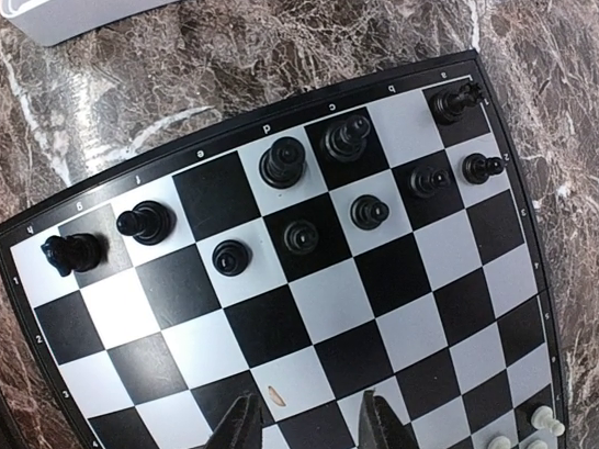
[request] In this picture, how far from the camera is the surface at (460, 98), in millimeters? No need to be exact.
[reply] about 156 millimeters
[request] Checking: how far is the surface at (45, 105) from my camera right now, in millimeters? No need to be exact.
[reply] about 168 millimeters
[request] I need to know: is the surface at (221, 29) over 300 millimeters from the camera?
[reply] no
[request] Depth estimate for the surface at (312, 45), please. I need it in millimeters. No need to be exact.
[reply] about 183 millimeters
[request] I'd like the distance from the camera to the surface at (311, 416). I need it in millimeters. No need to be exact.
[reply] about 169 millimeters
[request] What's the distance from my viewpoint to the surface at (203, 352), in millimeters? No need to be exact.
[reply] about 163 millimeters
